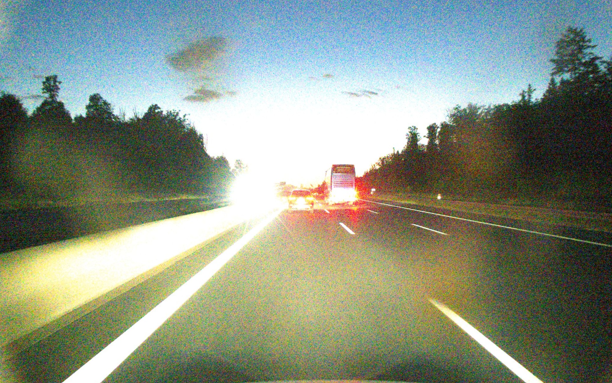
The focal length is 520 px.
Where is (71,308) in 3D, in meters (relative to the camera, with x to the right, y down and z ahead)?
(-2.89, 1.38, 6.42)

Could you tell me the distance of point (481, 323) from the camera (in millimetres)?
5953

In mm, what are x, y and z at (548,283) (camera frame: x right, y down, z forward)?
(4140, 1486, 8779)

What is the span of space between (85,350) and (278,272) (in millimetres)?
4857

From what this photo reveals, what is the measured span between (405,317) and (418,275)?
3259mm

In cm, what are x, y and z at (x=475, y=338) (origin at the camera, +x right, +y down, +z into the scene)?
(182, 149, 551)

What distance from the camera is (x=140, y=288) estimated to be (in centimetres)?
793

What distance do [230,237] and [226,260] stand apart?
207 inches

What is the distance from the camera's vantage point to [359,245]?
47.7 feet

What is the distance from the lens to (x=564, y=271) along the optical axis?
1001 cm

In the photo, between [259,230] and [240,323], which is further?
[259,230]

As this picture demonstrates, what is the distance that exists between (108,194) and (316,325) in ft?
212

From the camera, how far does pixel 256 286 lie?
818 centimetres

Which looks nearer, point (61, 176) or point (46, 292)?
point (46, 292)

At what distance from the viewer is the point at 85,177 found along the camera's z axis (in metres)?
68.3

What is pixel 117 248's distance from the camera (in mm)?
8629

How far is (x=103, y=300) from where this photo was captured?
7105 millimetres

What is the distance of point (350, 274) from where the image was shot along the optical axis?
9.44 meters

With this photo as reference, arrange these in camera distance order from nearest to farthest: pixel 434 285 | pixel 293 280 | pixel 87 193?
pixel 434 285 < pixel 293 280 < pixel 87 193

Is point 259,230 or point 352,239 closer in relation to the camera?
point 352,239

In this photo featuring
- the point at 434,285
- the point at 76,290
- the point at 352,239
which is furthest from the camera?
the point at 352,239

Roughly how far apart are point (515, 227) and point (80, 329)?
20450 mm

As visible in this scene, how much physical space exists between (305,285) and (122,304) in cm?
292
